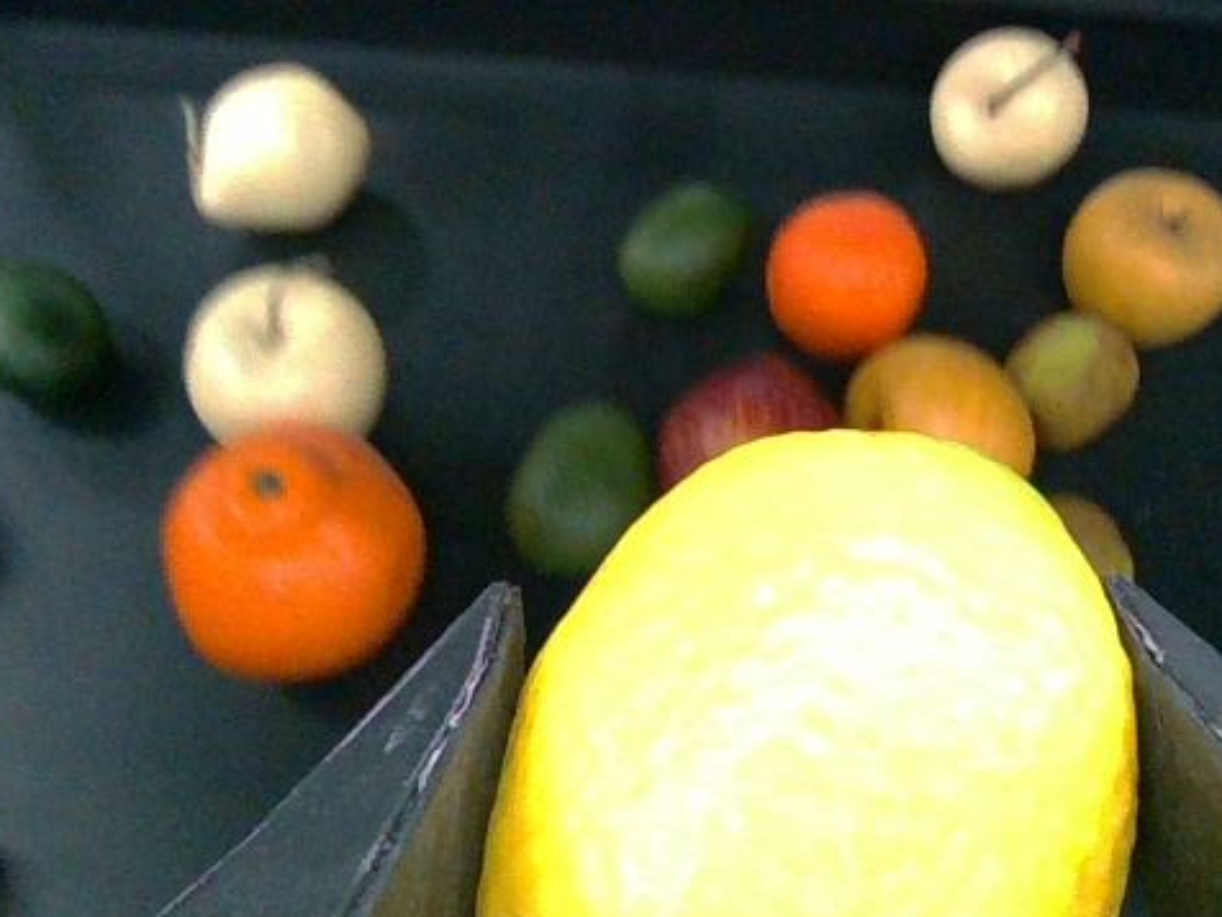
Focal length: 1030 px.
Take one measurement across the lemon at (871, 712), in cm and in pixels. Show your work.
Real size ≈ 5.4 cm
Edge pixels: (517, 712), (1135, 712)
Size in pixels = 1135 − 517 = 618 px
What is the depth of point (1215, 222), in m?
0.543
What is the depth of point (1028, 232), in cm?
61.5
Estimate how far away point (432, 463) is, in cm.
48.7
